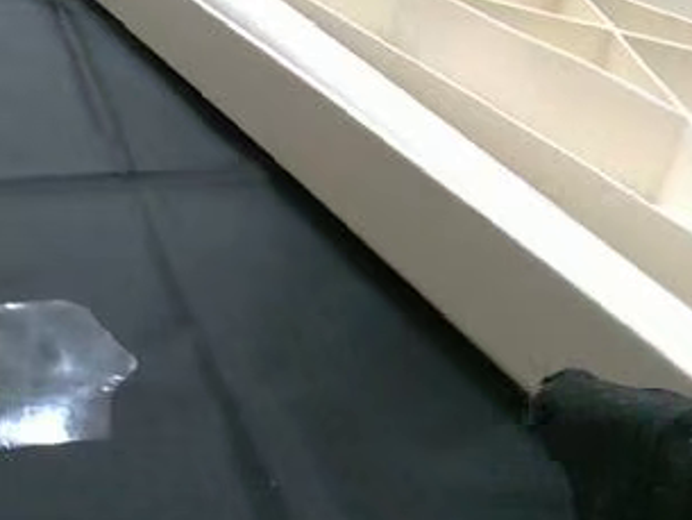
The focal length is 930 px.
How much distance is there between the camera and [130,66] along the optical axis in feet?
1.362

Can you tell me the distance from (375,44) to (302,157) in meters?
0.060

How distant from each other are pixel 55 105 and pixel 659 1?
0.312 meters

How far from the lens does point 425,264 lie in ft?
0.927

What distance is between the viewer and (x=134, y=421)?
8.94 inches

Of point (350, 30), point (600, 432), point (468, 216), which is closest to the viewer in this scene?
point (600, 432)

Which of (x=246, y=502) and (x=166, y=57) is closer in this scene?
(x=246, y=502)

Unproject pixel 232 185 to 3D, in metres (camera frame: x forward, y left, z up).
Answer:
(0.337, 0.042, 0.027)

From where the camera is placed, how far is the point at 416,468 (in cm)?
23.0

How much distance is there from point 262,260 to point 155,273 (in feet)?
0.116

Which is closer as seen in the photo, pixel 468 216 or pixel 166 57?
pixel 468 216

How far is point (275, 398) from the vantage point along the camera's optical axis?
243 mm

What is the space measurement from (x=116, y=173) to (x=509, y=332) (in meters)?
0.156

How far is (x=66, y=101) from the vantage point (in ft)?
1.241

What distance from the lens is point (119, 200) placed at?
31.7 cm

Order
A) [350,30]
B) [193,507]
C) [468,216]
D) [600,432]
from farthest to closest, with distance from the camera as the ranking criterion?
[350,30] → [468,216] → [193,507] → [600,432]

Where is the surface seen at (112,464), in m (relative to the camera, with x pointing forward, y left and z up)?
(0.214, 0.055, -0.049)

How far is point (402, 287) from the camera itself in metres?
0.298

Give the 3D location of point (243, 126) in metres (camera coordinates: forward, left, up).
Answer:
(0.365, 0.041, 0.053)

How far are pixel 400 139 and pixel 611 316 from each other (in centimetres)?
10.1

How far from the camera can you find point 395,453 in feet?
0.767

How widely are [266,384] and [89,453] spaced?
53 millimetres

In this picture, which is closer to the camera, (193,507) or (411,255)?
(193,507)
